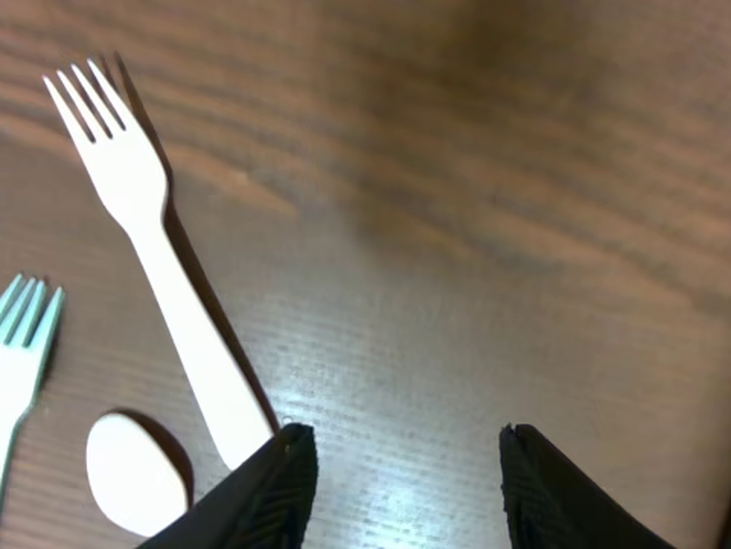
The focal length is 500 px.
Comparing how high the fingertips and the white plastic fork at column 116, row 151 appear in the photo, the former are lower.
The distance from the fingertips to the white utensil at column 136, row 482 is 15.6 centimetres.
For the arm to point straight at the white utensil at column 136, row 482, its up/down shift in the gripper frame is 9.0 centimetres down.
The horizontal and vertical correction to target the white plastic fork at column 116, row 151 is 10.4 centimetres left and 3.4 centimetres up.
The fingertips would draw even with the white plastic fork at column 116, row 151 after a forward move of 11.0 centimetres.
